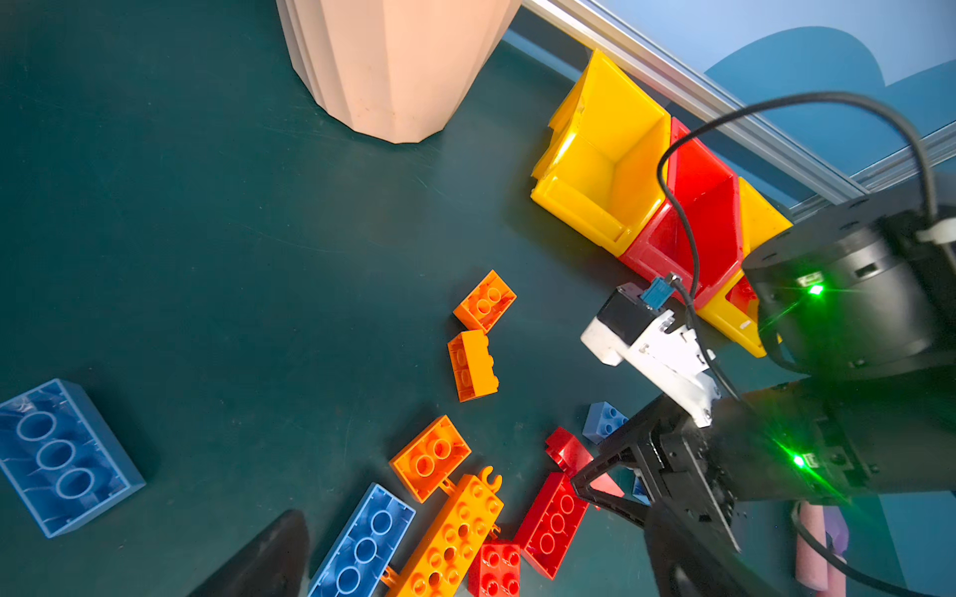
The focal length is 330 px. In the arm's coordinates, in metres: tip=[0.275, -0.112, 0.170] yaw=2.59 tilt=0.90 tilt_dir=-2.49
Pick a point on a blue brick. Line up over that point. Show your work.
Blue brick: at (370, 538)
Spot straight below the gripper: (374, 489)
Error right in the picture ≈ 0.000 m
Error up in the picture ≈ -0.026 m
Picture right, in the arm's axes = (cos(yaw), sin(yaw)) = (cos(2.59), sin(2.59)) = (-0.852, 0.524)
Picture up, in the arm's axes = (-sin(yaw), cos(yaw)) = (-0.524, -0.852)
Move = error right · picture right + error up · picture up = 0.000 · (-0.852, 0.524) + (-0.026) · (-0.524, -0.852) = (0.014, 0.022) m
Target = tip + move = (0.275, -0.112) + (0.014, 0.022) = (0.289, -0.090) m
Distance to move = √(0.014² + 0.022²) = 0.026 m
Lined up before moving (within 0.02 m)? 0.026 ≥ 0.02, so no
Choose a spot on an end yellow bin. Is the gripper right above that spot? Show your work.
End yellow bin: at (595, 170)
Spot straight below the gripper: (374, 489)
Error right in the picture ≈ 0.249 m
Error up in the picture ≈ 0.342 m
Picture right, in the arm's axes = (cos(yaw), sin(yaw)) = (cos(2.59), sin(2.59)) = (-0.852, 0.524)
Picture up, in the arm's axes = (-sin(yaw), cos(yaw)) = (-0.524, -0.852)
Move = error right · picture right + error up · picture up = 0.249 · (-0.852, 0.524) + 0.342 · (-0.524, -0.852) = (-0.391, -0.161) m
Target = tip + move = (0.275, -0.112) + (-0.391, -0.161) = (-0.116, -0.273) m
Distance to move = √((-0.391)² + (-0.161)²) = 0.423 m
Lined up (within 0.02 m)? 0.423 ≥ 0.02, so no
